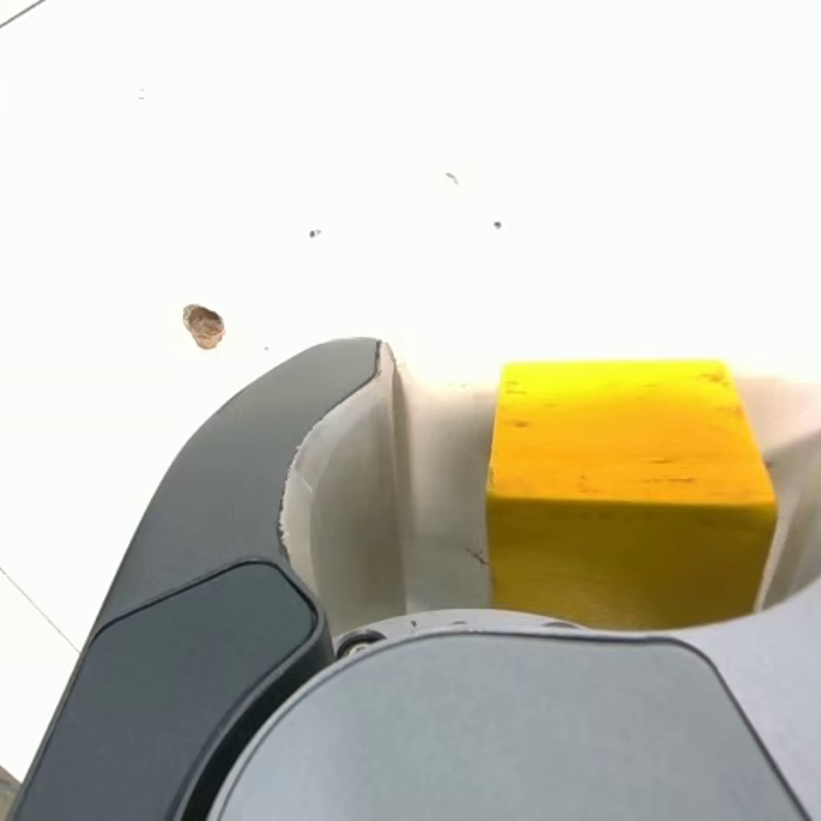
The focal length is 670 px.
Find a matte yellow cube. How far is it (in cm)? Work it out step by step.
Location: (631, 508)
Opposite edges: (488, 495), (773, 495)
Span in pixels = 773 - 488 = 285 px
Actual span: about 3.9 cm
Depth = focal length * actual span / span in pixels = 670 * 3.9 / 285 = 9.2 cm
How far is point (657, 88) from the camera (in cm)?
10.1
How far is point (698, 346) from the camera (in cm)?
12.3
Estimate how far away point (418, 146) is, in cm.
11.3
